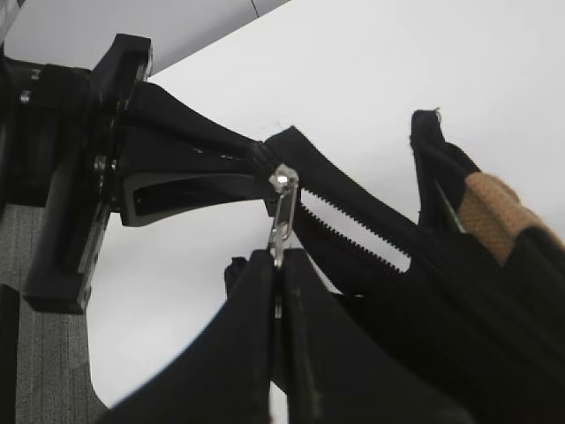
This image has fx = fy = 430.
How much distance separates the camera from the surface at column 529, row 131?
34.0 cm.
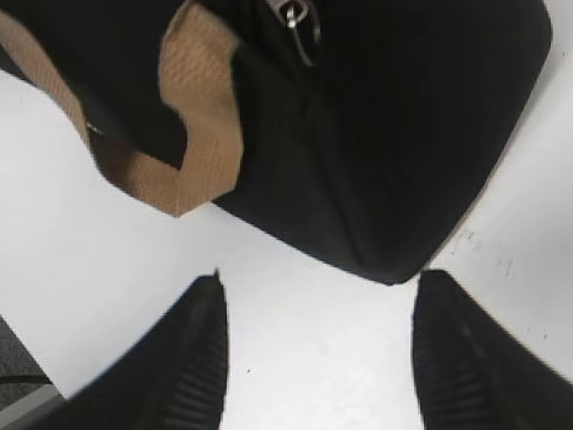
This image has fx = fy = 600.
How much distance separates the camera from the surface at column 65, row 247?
41.7 cm.
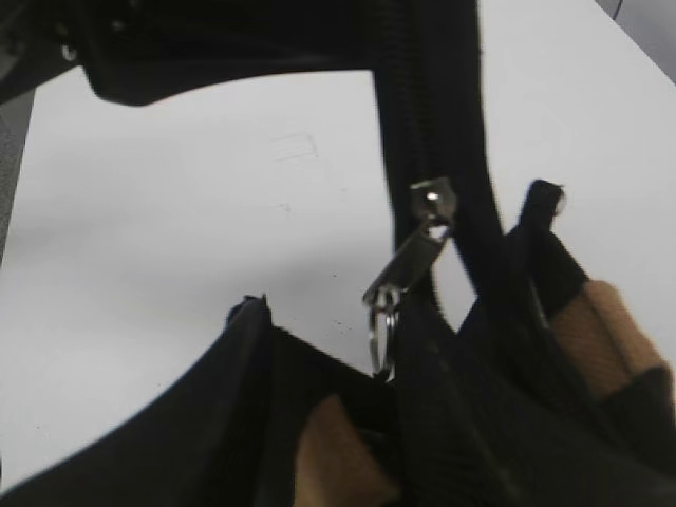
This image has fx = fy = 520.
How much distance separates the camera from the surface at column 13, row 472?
29.8 cm.
